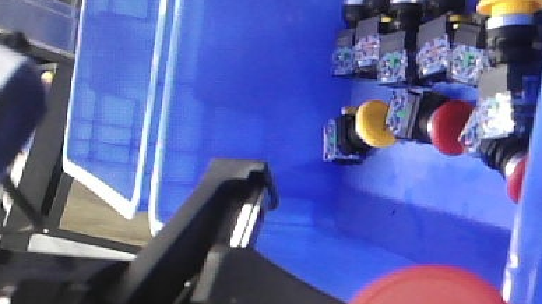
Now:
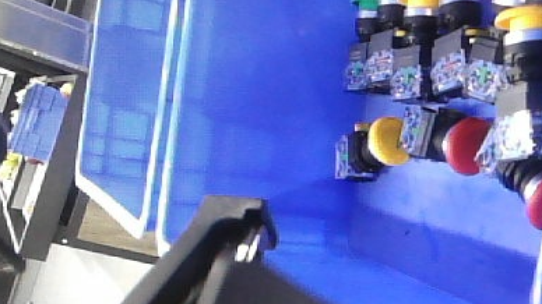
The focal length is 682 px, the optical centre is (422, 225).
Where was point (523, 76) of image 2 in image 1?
[504, 58]
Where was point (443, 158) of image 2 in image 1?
[428, 139]
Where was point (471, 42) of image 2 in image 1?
[454, 28]
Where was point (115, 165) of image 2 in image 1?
[102, 150]
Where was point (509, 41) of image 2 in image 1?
[490, 25]
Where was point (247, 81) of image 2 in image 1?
[237, 66]
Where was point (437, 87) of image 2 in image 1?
[422, 71]
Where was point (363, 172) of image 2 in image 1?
[350, 154]
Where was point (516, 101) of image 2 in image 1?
[497, 82]
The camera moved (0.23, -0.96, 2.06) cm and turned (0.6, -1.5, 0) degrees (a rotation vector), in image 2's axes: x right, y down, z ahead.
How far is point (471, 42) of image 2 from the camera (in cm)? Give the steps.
Same point in image 1: (454, 28)
Lens distortion: small
Corrected for the turn = (454, 28) rotated by (-0.6, 1.5, 0) degrees = (472, 35)
Shift in y = 35 − 42 = -7 px, too small to triangulate
Depth by eye ≈ 42.4 cm
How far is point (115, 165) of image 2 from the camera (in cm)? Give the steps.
Same point in image 1: (102, 150)
Lens distortion: small
Corrected for the turn = (102, 150) rotated by (-0.6, 1.5, 0) degrees = (124, 158)
Shift in x = 124 − 115 = 9 px, too small to triangulate
Depth by eye ≈ 83.2 cm
